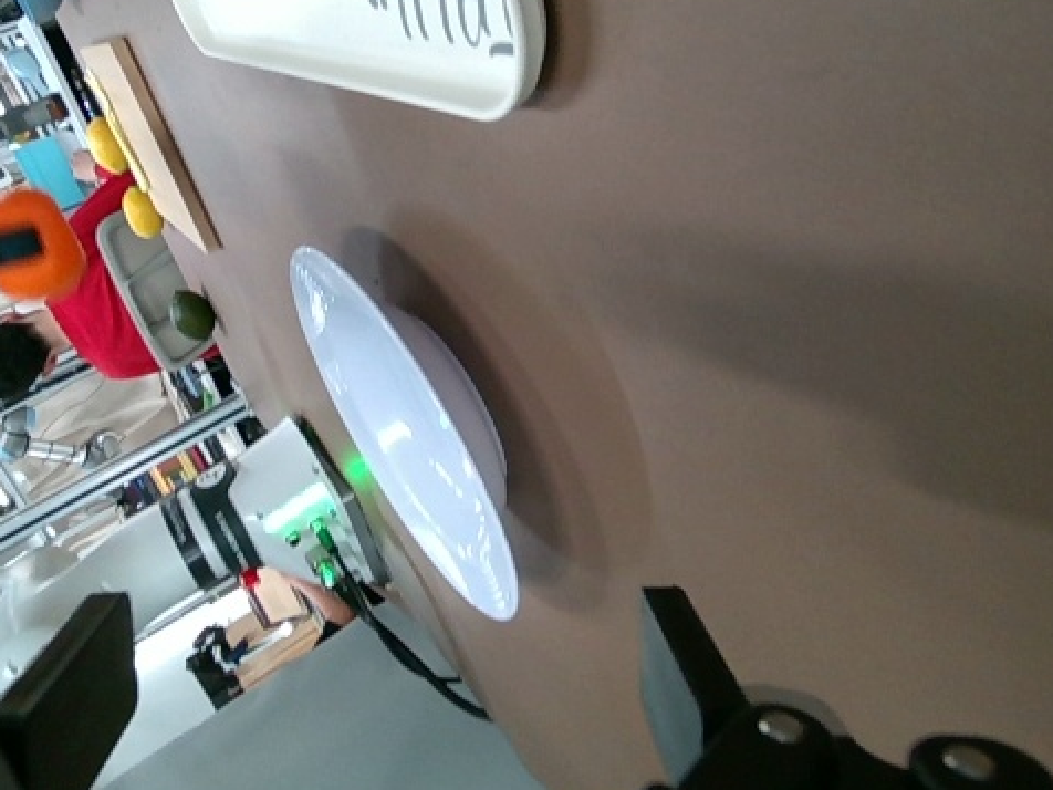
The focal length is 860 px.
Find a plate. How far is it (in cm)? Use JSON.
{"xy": [452, 494], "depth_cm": 48.6}
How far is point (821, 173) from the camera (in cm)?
17.1
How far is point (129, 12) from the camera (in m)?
0.764
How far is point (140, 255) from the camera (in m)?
2.068
